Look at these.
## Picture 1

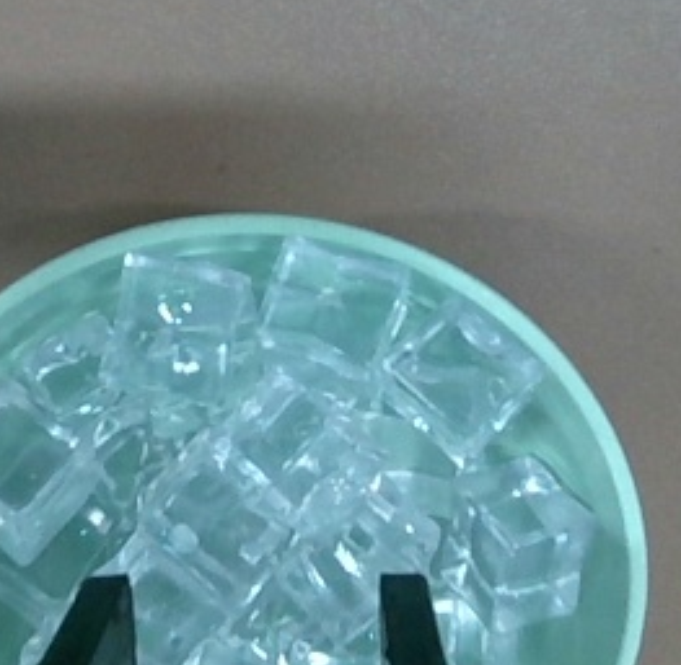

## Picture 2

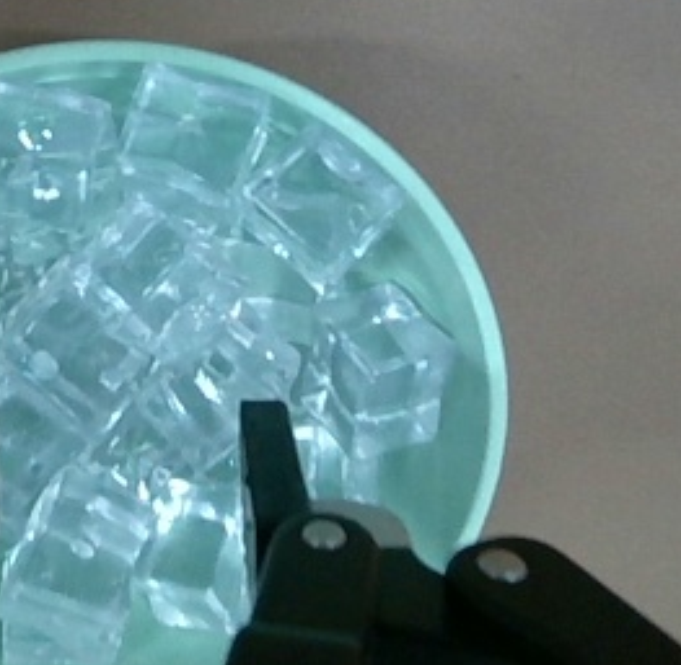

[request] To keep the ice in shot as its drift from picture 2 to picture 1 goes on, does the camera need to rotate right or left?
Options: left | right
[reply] right
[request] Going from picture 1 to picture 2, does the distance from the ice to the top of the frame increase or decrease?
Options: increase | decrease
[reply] decrease
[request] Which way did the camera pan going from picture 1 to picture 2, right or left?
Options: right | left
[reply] right
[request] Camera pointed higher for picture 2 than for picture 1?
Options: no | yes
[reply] no
